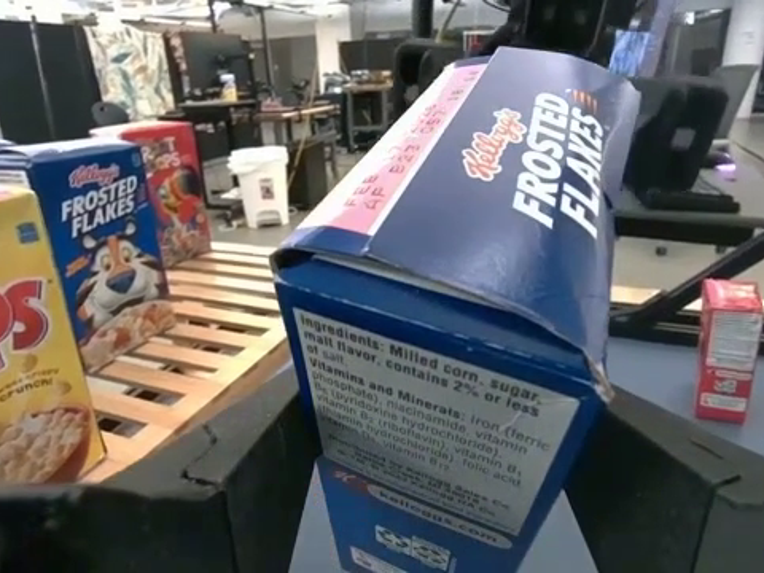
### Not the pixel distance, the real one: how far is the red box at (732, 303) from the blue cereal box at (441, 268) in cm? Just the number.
50.5

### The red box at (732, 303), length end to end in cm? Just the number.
13.4

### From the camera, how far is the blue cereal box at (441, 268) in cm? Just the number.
6.6

